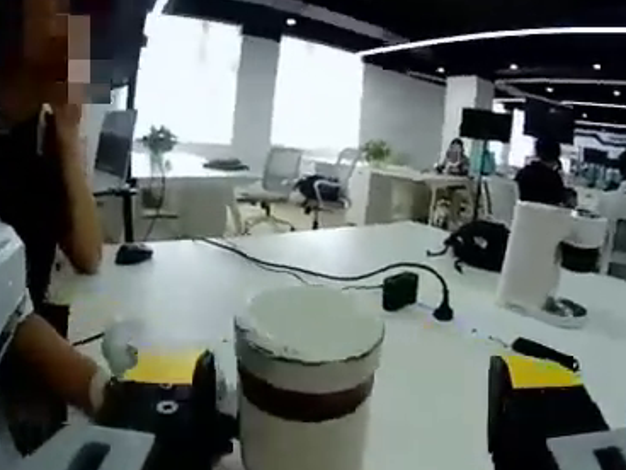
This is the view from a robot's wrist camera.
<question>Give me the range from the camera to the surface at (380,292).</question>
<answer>724 mm</answer>
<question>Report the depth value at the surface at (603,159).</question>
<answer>3903 mm</answer>
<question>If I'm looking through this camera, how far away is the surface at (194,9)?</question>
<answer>4121 mm</answer>
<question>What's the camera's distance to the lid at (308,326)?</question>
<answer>136 mm</answer>
